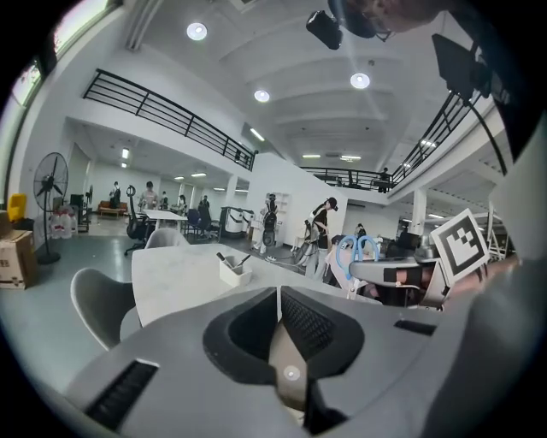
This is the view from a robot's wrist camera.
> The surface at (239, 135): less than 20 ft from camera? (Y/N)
Y
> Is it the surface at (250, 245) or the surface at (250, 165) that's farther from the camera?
surface at (250, 165)
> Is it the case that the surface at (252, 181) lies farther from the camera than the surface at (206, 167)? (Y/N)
Y
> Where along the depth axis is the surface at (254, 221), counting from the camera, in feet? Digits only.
13.5
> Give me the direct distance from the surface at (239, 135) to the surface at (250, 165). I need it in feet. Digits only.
4.1
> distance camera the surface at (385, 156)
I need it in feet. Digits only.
15.8
